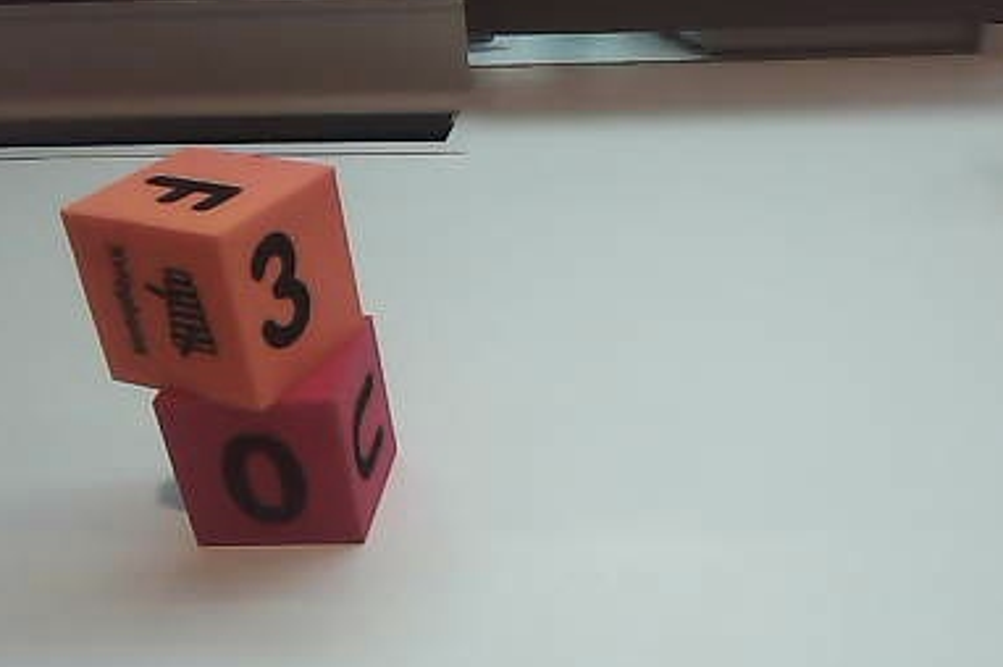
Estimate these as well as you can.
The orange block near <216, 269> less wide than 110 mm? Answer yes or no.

yes

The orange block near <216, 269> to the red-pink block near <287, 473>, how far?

approximately 65 mm

